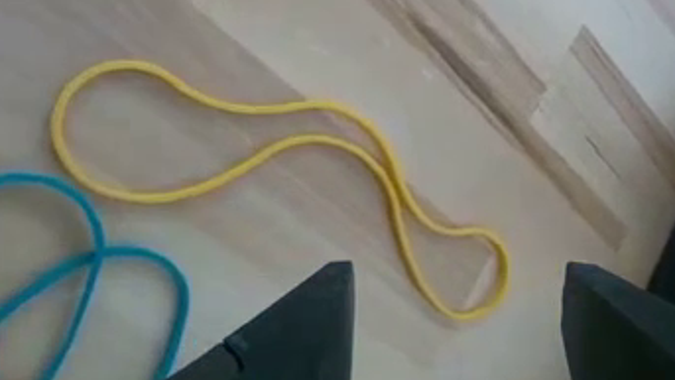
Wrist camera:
Pixel (12, 316) appears at a camera distance of six inches.
Pixel (166, 191) appears at a camera distance of six inches.
Pixel (185, 20) appears at a camera distance of six inches.
Pixel (317, 266) appears at a camera distance of seven inches.
Pixel (408, 154) appears at a camera distance of eight inches.
Pixel (274, 254) appears at a camera distance of seven inches.
Pixel (56, 125) has a depth from the camera of six inches.
